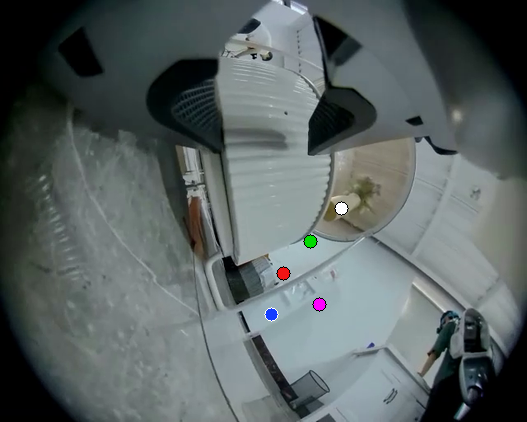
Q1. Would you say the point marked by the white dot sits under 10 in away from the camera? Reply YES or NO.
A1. NO.

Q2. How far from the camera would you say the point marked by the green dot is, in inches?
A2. 85.3

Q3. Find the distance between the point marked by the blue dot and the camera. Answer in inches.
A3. 36.2

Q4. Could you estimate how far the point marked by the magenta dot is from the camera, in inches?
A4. 47.9

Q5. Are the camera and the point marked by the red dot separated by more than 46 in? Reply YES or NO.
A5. YES.

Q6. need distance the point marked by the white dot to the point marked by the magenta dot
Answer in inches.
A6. 55.2

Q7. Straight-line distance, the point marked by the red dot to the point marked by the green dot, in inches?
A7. 33.6

